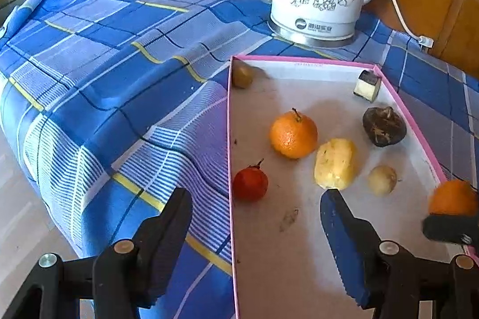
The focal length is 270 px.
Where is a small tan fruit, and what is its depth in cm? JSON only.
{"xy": [382, 179], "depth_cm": 20.4}
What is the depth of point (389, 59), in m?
0.409
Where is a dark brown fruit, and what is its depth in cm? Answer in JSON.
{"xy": [383, 126], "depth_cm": 25.2}
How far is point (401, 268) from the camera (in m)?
0.062
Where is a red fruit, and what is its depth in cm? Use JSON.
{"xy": [249, 184], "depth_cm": 19.5}
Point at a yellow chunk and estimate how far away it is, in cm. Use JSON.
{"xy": [335, 164], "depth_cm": 21.0}
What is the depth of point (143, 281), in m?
0.062
